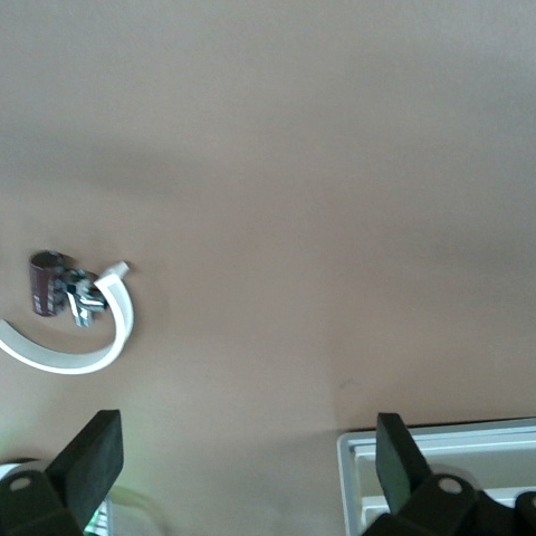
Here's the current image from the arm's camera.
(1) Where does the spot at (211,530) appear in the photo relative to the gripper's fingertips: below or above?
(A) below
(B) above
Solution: (A) below
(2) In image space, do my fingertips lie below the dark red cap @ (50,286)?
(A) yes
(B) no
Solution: (A) yes
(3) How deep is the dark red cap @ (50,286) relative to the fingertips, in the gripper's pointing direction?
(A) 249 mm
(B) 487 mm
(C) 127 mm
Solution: (A) 249 mm
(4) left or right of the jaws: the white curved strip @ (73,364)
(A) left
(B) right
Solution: (A) left
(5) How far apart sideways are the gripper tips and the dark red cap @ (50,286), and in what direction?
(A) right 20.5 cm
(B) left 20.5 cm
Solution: (B) left 20.5 cm
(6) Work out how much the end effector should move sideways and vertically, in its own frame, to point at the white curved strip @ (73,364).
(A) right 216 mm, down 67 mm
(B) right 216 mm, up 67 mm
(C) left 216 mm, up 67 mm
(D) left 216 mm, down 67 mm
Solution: (D) left 216 mm, down 67 mm
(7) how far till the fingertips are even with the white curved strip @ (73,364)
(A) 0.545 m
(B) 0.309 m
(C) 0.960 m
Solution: (B) 0.309 m
